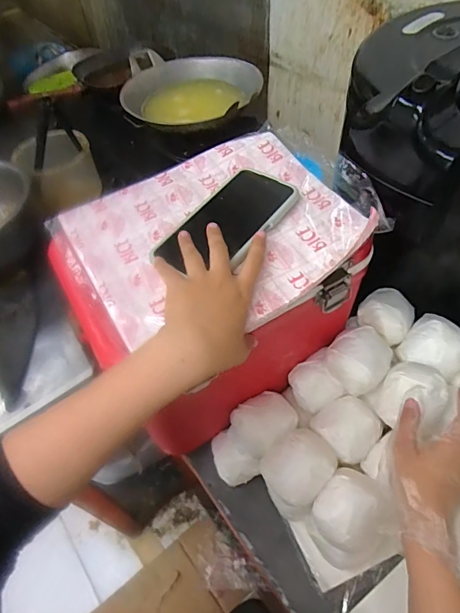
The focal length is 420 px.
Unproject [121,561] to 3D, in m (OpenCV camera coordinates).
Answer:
(-0.341, 0.803, 1.307)

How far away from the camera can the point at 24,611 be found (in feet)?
4.21

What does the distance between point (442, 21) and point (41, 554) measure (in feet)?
5.44

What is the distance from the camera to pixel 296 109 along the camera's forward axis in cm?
135.6

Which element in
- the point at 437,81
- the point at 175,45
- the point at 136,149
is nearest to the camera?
the point at 437,81

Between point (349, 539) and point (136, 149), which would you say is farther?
point (136, 149)

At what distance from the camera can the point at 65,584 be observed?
132.8 cm

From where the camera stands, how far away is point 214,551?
1158 millimetres

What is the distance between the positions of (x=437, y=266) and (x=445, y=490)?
12.01 inches

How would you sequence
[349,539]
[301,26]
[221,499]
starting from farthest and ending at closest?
[301,26], [221,499], [349,539]

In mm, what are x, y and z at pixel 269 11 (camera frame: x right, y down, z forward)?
(120, -898, 1261)

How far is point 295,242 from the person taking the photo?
43.2 cm

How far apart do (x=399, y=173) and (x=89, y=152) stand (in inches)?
28.28

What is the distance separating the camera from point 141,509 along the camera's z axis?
129.1cm

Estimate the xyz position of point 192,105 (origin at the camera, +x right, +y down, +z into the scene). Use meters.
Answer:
(-0.082, -0.441, 0.911)

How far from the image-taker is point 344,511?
444 millimetres

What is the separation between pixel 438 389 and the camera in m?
0.48

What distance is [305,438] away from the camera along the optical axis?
49.1 cm

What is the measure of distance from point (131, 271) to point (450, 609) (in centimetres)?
40.2

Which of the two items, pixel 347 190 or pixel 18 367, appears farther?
pixel 18 367

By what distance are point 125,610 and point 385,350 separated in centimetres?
115.3

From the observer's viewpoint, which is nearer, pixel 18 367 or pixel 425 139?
pixel 425 139

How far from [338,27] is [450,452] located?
113.2 centimetres
